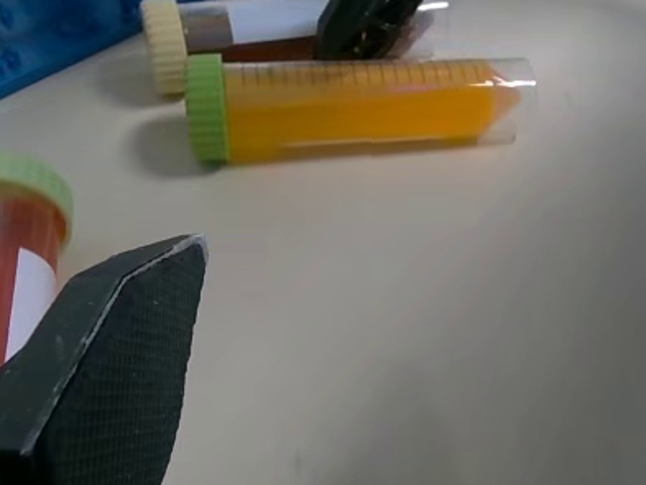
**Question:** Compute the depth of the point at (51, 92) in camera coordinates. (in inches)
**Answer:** about 9.7 inches

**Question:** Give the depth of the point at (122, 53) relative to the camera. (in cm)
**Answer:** about 26.6 centimeters

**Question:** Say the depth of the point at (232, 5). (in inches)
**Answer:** about 9.2 inches

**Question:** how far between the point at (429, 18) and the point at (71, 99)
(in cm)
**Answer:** about 14.3 centimeters

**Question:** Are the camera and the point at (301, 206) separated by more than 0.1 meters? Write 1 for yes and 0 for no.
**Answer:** 1

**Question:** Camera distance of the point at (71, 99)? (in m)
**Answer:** about 0.243 meters

